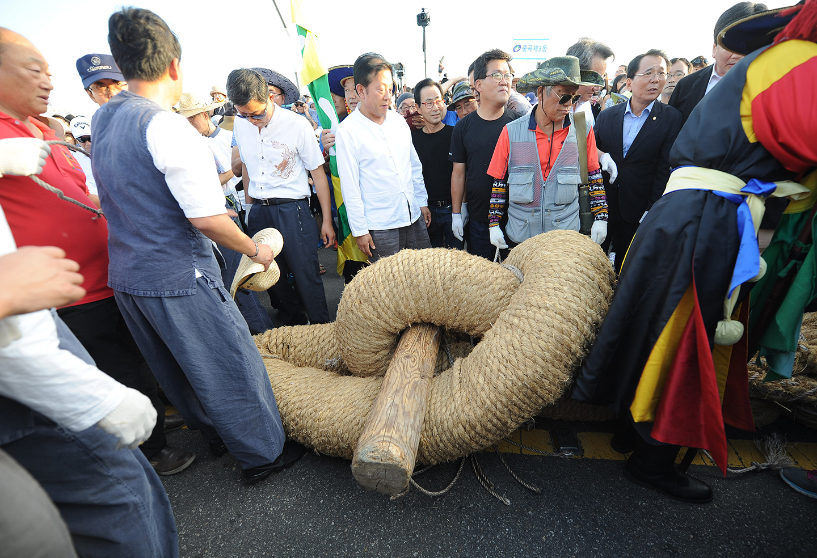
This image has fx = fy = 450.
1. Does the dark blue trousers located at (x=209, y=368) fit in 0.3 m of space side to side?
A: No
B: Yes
A
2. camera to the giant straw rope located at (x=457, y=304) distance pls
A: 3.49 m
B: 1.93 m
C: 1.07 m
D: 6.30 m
B
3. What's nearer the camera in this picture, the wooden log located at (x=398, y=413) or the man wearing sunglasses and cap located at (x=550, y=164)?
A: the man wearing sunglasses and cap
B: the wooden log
B
